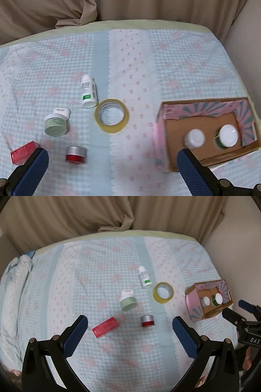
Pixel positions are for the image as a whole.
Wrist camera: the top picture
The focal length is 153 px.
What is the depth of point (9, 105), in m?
0.502
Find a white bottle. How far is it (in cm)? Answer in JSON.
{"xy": [89, 94], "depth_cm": 44.7}
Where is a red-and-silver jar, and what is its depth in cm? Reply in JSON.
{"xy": [75, 154], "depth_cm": 36.7}
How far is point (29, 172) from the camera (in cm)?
7.8
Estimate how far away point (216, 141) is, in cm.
36.1
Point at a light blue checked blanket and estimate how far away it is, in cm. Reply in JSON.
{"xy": [135, 76], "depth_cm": 51.0}
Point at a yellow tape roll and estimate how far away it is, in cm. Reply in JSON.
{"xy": [111, 119], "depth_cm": 45.0}
